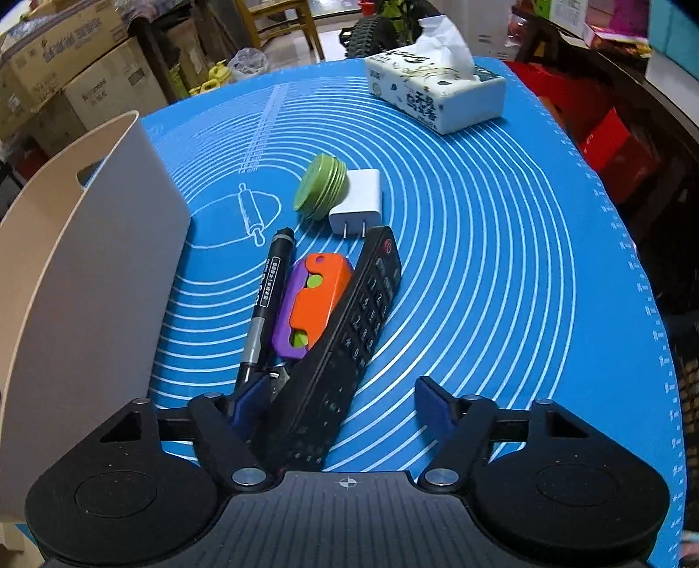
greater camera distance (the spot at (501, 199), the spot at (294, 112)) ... The spot at (294, 112).
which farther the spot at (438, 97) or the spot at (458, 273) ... The spot at (438, 97).
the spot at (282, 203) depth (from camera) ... 25.9 cm.
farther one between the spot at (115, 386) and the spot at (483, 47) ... The spot at (483, 47).
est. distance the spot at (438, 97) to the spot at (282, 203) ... 16.7 cm.
